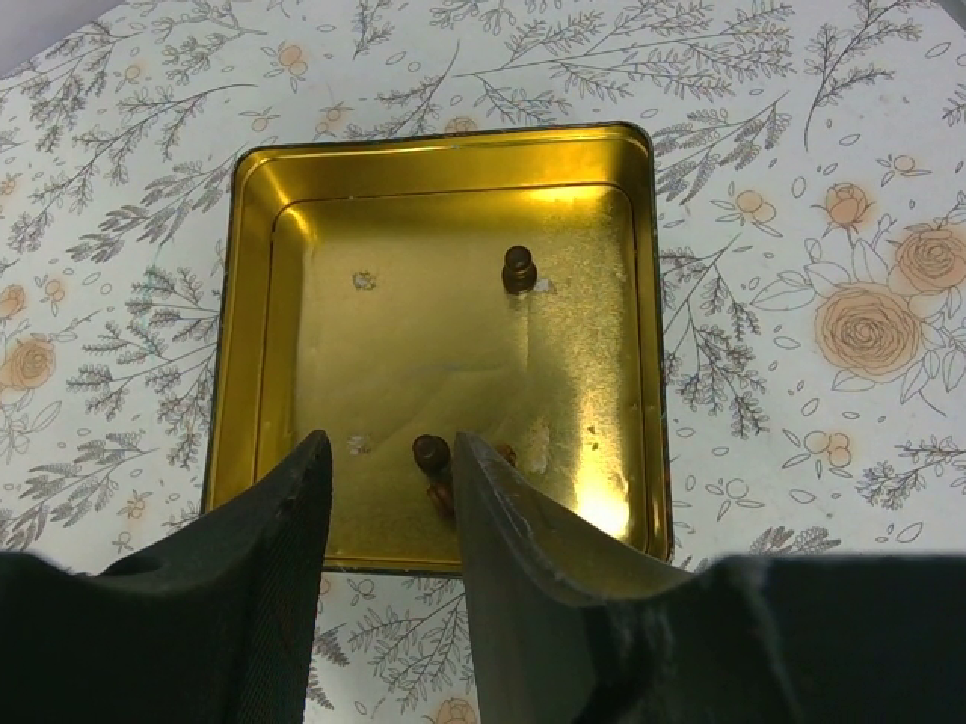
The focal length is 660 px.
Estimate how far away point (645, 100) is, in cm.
30.4
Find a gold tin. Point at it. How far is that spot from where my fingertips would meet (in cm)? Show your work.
Where the fingertips would meet: at (393, 450), depth ≈ 14.9 cm
Gold tin: at (384, 347), depth ≈ 29.9 cm
Ahead = object depth - fingertip depth = 29.9 - 14.9 = 15.0 cm
Right of the fingertips ≈ -0.5 cm
Down from the fingertips ≈ -2.8 cm
Total distance = √(ahead² + right² + down²) = √(15.0² + (-0.5)² + (-2.8)²) = 15.3 cm
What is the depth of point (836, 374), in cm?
26.3
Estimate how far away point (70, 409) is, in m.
0.33
